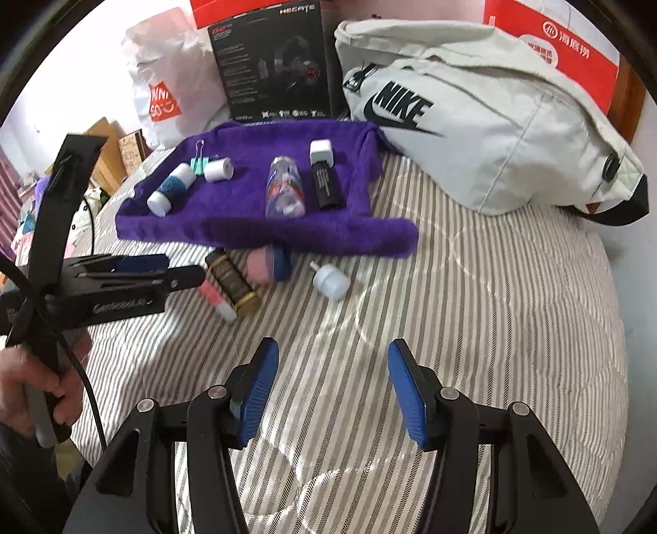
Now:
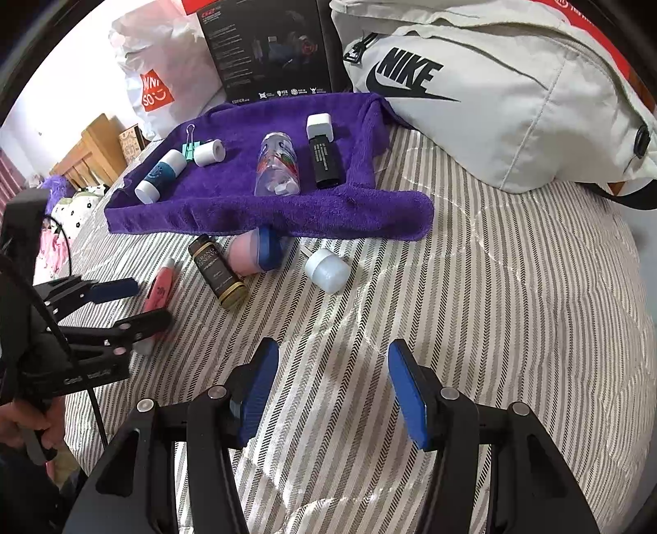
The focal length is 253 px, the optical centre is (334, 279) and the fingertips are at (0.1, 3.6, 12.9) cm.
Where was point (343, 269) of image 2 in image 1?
[345, 282]
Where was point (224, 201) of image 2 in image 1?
[239, 219]
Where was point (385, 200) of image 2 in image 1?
[380, 227]
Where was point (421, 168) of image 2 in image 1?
[409, 194]
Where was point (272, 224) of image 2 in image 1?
[284, 243]
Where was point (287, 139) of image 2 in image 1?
[293, 164]
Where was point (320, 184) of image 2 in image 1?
[323, 208]
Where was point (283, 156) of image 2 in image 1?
[291, 181]
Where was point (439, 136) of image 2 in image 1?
[426, 164]
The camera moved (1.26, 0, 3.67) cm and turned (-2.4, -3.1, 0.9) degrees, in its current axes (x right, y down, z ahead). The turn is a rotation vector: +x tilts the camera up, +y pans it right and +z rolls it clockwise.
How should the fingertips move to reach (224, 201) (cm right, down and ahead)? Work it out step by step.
Same point in image 1: (239, 219)
Lens distortion: too large to triangulate
Depth by eye: about 17.0 cm
Right of the camera: about -8.2 cm
Down from the camera: about -5.8 cm
From the fingertips = (right, down, depth) - fingertips = (-8.2, -5.8, 17.0) - (0.1, 3.6, 12.9) = (-8.3, -9.4, 4.1) cm
If I closed now, would that point be between the fingertips? no
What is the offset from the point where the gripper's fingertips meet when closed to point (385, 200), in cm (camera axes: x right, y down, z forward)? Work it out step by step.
Same point in image 1: (380, 227)
Lens distortion: too large to triangulate
Depth by eye: about 14.7 cm
Right of the camera: about 3.2 cm
Down from the camera: about -4.8 cm
From the fingertips = (right, down, depth) - fingertips = (3.2, -4.8, 14.7) - (0.1, 3.6, 12.9) = (3.1, -8.4, 1.8) cm
If I closed now, would that point be between the fingertips? no
